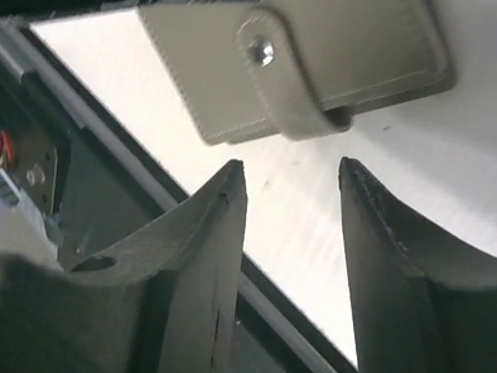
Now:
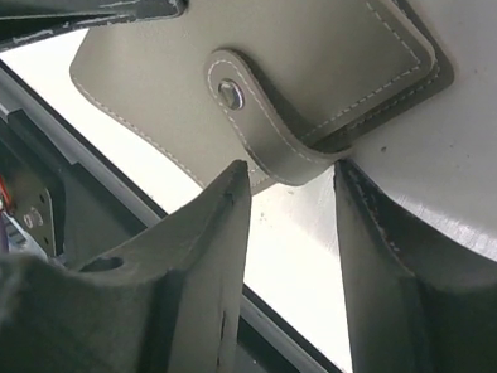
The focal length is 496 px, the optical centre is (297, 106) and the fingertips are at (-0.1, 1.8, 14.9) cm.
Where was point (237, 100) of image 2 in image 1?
[263, 56]
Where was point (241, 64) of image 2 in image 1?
[277, 25]
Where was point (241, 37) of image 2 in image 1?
[283, 3]
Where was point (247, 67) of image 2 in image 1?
[282, 29]
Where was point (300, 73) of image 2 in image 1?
[325, 48]
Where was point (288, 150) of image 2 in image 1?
[300, 111]
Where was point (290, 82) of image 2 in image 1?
[315, 53]
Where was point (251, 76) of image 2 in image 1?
[284, 37]
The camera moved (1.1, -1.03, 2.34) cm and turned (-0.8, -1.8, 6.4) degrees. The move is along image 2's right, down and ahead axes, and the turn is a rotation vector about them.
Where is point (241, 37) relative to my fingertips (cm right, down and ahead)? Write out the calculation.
In image 1: (283, 3)
Lens distortion: small
With the camera's turn undone = (283, 3) rotated by (0.8, 1.8, -6.4) degrees = (287, -3)
Shift in x = 287 - 241 = 46 px
Pixels from centre = 287 - 297 = -10 px
Depth = (focal length * move right - pixels from centre * move ahead) / shift = (496 * 1.1 - (-10) * 2.34) / 46 = (545.6 - (-23.4)) / 46 = 569 / 46 = 12.4 cm
Right of the camera = (x - centre x) * depth / focal length = (241 - 297) * 12.4 / 496 = -1.4 cm
Down from the camera = (y - centre y) * depth / focal length = (37 - 106) * 12.4 / 496 = -1.7 cm
From the fingertips = (right, down, depth) - fingertips = (-1.4, -1.7, 12.4) - (-0.1, 1.8, 14.9) = (-1.3, -3.5, -2.5) cm
Between the fingers? no
